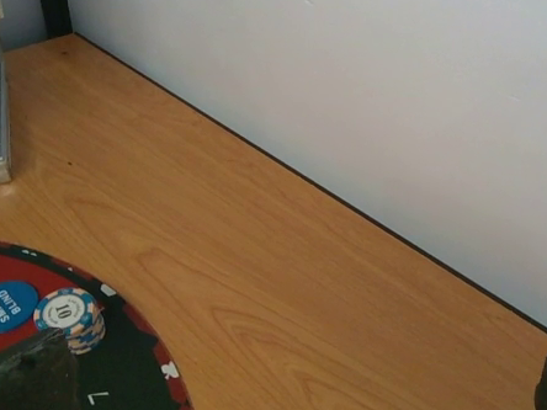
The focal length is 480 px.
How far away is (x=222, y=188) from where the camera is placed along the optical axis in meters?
0.54

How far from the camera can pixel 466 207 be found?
0.46 metres

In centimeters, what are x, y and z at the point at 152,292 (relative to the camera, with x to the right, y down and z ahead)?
(-10.7, 7.7, 43.6)

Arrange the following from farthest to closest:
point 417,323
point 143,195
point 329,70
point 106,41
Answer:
point 106,41 → point 143,195 → point 329,70 → point 417,323

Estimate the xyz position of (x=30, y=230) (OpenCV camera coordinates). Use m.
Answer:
(-0.230, 0.024, 0.470)

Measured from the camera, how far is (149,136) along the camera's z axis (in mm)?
595

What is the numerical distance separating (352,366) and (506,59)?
280 mm

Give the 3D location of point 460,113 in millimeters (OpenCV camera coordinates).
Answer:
(166, -81, 416)

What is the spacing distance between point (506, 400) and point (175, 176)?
0.39 metres

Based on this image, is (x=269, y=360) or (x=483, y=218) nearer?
(x=269, y=360)

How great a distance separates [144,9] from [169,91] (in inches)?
4.37

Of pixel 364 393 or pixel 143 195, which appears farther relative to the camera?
pixel 143 195

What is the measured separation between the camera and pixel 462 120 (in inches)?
16.45

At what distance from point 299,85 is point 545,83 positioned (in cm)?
24.9

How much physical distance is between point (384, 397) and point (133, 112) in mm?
450

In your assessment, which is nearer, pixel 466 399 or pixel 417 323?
pixel 466 399

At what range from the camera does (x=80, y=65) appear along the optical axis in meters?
0.69

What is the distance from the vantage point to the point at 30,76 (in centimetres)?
65.5

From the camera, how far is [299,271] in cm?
47.1

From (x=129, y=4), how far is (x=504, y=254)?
1.843 feet

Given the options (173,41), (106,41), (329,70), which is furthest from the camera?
(106,41)

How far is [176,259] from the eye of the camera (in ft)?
1.52

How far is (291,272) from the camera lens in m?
0.47
